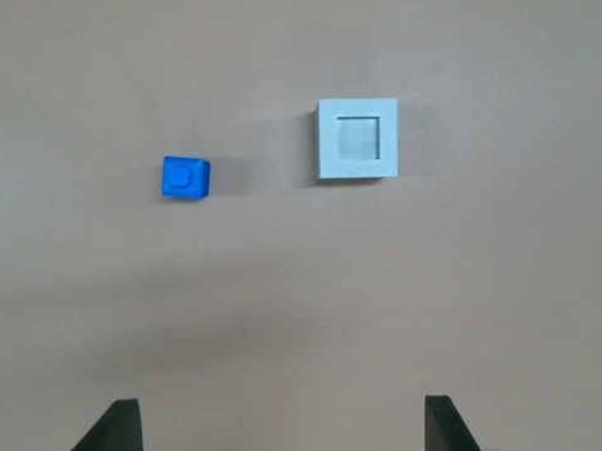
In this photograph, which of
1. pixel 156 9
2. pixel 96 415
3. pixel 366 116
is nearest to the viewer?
pixel 366 116

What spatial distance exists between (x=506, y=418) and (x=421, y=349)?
0.166 meters

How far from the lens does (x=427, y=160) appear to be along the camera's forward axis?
2.083 feet

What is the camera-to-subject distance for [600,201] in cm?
64.5

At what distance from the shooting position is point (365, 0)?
613 millimetres

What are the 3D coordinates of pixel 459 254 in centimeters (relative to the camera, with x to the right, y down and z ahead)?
(21.7, 3.9, 64.8)

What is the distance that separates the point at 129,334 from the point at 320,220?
29.7 cm

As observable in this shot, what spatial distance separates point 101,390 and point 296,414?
267 millimetres

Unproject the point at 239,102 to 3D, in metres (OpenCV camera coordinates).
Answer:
(-0.079, -0.159, 0.622)

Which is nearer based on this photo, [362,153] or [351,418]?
[362,153]

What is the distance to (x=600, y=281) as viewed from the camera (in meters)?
0.656

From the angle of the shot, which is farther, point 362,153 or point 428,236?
point 428,236

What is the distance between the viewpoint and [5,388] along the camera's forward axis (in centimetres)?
65.1

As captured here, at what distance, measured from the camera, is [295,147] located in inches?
24.78

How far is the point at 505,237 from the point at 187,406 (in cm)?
49.4

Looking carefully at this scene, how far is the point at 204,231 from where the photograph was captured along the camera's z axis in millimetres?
637

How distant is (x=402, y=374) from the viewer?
66.1 centimetres

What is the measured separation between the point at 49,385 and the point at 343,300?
414mm

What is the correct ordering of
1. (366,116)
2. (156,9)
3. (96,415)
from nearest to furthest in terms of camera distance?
(366,116) → (156,9) → (96,415)

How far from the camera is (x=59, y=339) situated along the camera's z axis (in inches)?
25.43

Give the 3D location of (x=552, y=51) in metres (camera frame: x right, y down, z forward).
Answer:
(0.336, -0.232, 0.624)

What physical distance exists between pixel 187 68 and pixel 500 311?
1.745 ft

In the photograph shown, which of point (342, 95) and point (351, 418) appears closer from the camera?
point (342, 95)
